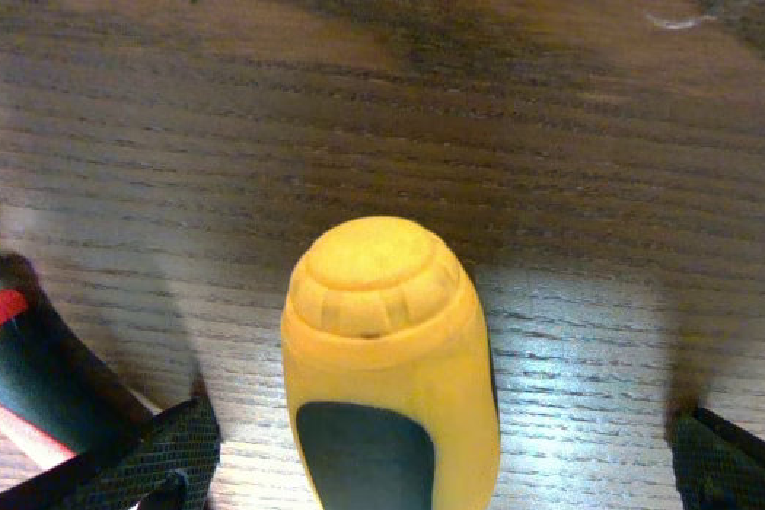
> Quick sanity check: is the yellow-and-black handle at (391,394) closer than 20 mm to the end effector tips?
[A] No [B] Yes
A
